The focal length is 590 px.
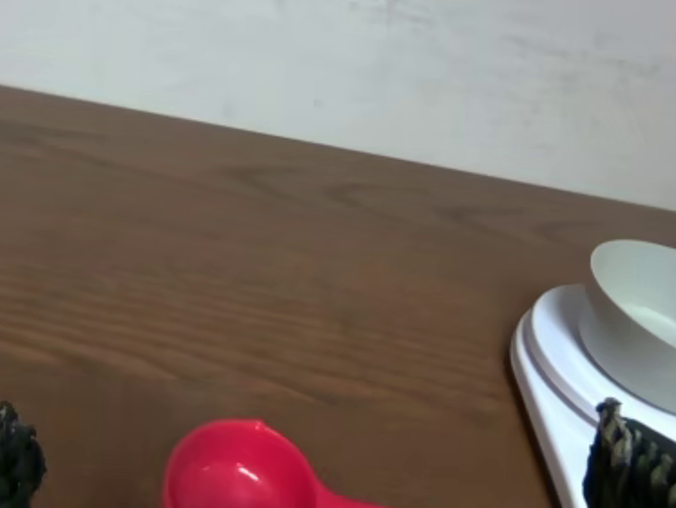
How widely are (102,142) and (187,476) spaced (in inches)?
14.20

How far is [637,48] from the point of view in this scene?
1.907 feet

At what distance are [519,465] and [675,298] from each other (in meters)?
0.161

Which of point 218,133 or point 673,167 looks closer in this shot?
point 218,133

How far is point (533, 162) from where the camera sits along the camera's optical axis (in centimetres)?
64.2

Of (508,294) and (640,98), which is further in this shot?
(640,98)

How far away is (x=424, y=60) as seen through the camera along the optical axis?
58.0cm

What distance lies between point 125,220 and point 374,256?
18.5 cm

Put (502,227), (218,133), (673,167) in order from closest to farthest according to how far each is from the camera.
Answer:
(502,227) < (218,133) < (673,167)

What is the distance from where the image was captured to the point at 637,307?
1.278ft

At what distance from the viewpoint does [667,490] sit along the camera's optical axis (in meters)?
0.080

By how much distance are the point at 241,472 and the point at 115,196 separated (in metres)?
0.263

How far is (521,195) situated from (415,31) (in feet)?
0.646

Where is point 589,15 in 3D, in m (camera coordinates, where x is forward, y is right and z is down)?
(0.563, 0.241, -0.228)

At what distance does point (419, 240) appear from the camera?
0.488m

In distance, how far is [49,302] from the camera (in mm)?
336

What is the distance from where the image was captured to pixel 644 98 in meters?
0.608

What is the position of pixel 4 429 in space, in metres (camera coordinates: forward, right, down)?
(0.089, -0.051, 0.027)

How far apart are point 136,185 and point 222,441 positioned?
271 millimetres

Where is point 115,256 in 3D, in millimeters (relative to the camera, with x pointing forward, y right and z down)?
(382, -147, 2)

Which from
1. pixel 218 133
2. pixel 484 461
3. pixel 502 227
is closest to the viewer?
pixel 484 461

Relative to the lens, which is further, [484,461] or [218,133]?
[218,133]

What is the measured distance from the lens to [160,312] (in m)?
0.349
